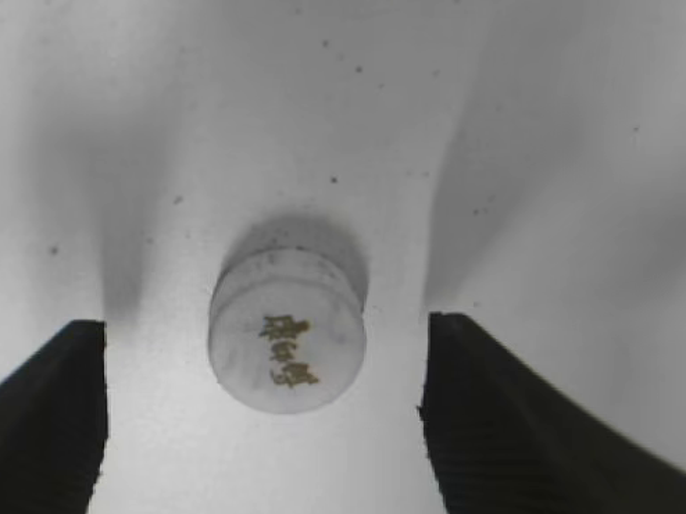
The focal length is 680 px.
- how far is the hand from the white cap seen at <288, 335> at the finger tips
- 7mm
